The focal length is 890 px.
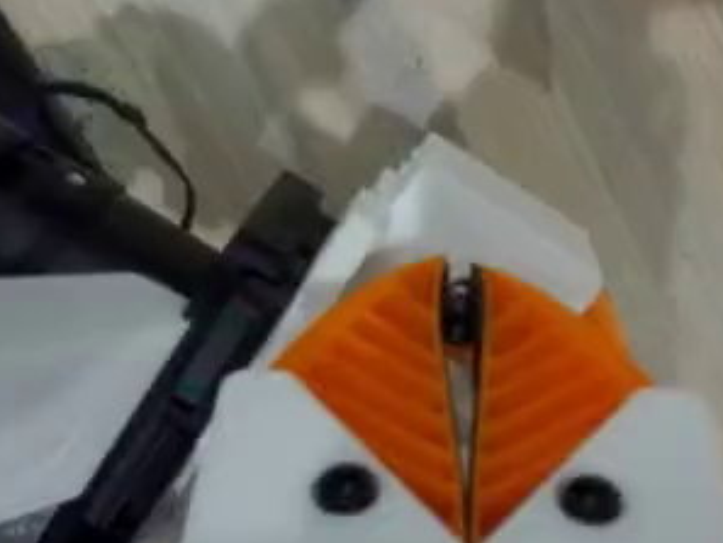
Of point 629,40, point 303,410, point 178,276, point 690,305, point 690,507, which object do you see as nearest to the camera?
point 690,507

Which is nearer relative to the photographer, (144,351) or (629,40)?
(144,351)

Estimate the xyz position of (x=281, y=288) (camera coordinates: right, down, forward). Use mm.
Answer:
(-17, 4, 200)

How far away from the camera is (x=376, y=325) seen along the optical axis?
0.176m

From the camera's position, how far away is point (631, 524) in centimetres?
12.6

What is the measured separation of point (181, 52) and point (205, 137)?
3.7 centimetres

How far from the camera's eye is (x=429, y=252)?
0.196m

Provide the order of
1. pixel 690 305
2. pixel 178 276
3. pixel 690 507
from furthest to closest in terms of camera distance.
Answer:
pixel 690 305 > pixel 178 276 > pixel 690 507

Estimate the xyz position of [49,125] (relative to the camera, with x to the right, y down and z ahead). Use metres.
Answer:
(-0.132, -0.063, 0.396)

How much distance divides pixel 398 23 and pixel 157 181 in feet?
0.421

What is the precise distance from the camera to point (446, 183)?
0.194m

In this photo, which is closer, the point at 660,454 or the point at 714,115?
the point at 660,454

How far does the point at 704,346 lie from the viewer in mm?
387

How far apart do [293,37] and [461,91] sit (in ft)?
0.240

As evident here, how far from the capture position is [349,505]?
0.453ft

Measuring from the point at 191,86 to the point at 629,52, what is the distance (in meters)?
0.184

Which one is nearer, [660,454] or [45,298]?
[660,454]

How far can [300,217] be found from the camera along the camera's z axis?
21.3 cm

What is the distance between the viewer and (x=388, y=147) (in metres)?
0.382

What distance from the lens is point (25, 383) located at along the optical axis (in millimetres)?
171

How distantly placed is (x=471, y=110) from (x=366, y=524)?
0.869ft

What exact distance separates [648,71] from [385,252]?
20.8 cm

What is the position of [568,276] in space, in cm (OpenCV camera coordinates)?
(4.7, 0.1, 19.8)
